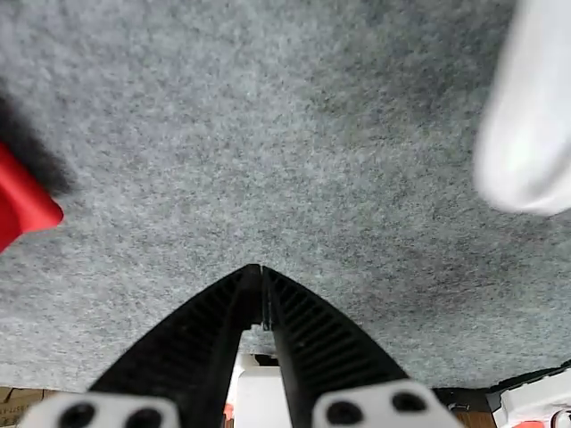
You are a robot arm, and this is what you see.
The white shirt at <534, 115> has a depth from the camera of 0.14 m.
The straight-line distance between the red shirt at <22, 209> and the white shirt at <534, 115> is 0.19 m.
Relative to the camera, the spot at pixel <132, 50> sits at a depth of 0.13 m.
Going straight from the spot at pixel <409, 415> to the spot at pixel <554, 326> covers 0.23 m.
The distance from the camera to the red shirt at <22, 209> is 0.16 m.
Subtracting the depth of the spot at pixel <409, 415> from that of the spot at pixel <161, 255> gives 0.13 m.
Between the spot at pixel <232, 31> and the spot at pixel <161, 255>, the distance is 0.11 m.
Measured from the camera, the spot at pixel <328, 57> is 0.13 m away.
